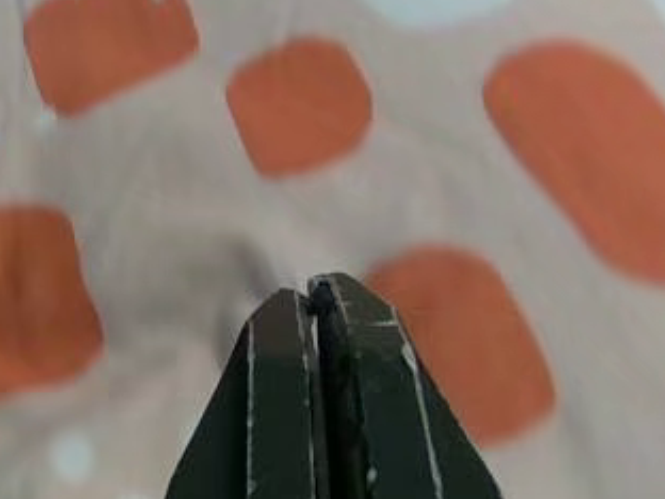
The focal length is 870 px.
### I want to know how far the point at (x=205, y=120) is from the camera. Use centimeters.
23 centimeters.

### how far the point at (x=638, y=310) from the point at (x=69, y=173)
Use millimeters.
145 millimeters.

